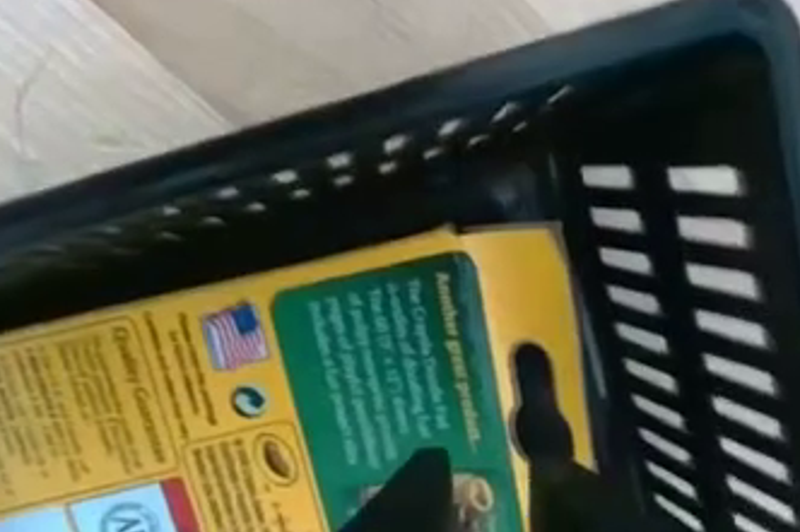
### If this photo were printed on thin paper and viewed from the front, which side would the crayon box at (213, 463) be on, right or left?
Left

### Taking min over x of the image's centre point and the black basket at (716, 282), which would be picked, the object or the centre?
The centre

